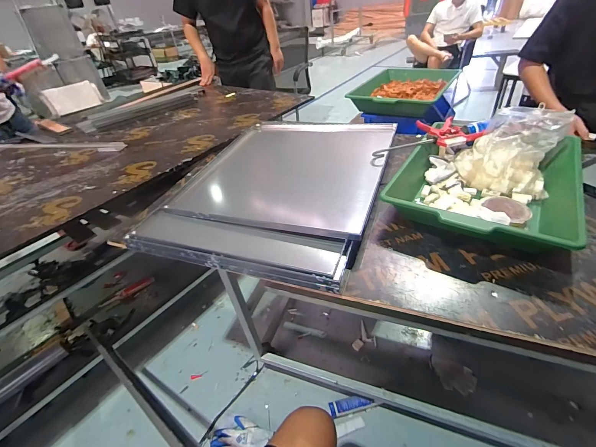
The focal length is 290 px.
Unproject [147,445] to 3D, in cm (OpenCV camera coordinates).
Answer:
(-53.1, 78.6, 104.0)

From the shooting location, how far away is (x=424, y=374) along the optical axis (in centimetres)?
112.1

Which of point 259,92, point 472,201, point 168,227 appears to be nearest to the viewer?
point 472,201

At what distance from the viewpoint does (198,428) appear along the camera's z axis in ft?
3.471

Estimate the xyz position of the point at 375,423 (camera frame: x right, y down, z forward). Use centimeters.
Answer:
(25.9, 67.0, 98.4)

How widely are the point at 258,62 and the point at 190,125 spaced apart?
0.983 metres

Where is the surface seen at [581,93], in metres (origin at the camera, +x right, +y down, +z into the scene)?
(1.016, -0.468, 1.056)

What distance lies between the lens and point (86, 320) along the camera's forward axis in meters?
1.448

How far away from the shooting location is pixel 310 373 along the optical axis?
104.2cm

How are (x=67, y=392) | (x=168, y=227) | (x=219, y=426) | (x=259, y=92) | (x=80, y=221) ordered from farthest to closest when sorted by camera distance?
(x=259, y=92)
(x=80, y=221)
(x=67, y=392)
(x=219, y=426)
(x=168, y=227)

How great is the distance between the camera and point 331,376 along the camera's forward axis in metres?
1.016

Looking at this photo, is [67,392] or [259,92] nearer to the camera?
[67,392]

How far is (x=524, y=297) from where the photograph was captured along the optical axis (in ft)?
1.751

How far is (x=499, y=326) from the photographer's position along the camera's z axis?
0.498m

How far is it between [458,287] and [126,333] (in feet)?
4.567

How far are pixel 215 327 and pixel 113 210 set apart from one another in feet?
2.557

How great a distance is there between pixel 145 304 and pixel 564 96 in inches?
79.52

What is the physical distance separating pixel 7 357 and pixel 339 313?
1.610 meters

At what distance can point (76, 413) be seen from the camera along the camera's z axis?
3.733 feet

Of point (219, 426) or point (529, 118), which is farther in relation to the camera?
point (219, 426)

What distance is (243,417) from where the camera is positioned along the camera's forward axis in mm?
1048

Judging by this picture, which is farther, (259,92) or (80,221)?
(259,92)

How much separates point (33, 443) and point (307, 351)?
40.82 inches
